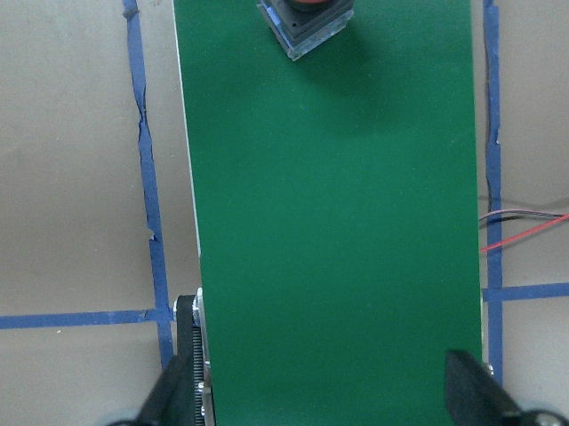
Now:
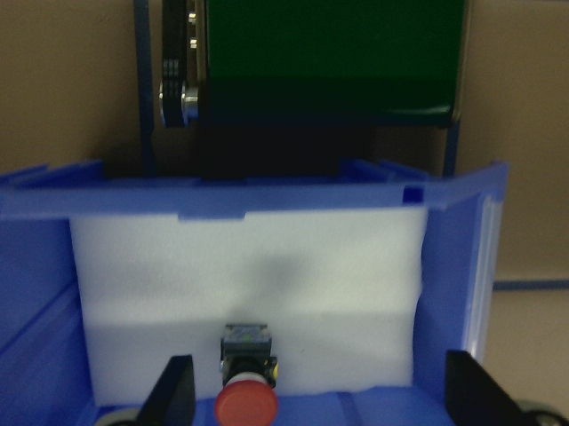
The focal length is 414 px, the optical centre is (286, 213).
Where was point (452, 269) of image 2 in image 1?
out of view
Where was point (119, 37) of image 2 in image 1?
[148, 366]
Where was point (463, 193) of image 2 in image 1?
out of view
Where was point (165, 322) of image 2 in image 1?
out of view
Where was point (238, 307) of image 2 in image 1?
out of view
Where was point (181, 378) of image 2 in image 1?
on the gripper
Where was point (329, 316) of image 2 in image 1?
out of view
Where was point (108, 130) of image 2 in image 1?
out of view
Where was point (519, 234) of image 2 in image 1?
out of view
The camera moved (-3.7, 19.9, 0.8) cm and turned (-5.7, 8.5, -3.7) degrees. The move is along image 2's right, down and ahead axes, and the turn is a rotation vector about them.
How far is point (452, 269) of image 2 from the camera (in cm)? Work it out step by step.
In image 1: out of view, so can't triangulate
Estimated depth ≈ 29.1 cm
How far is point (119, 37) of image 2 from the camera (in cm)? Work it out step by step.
In image 1: (148, 366)
Lens distortion: small
Corrected for the turn = (148, 366) rotated by (5.7, -8.5, 3.7) degrees = (72, 317)
Parallax in y = 317 − 37 = 280 px
Pixels from centre = 317 − 213 = 104 px
Depth = (focal length × move down − pixels from centre × move ahead) / parallax = (414 × 19.9 − 104 × 0.8) / 280 = (8238.6 − 83.2) / 280 = 8155.4 / 280 = 29.1 cm
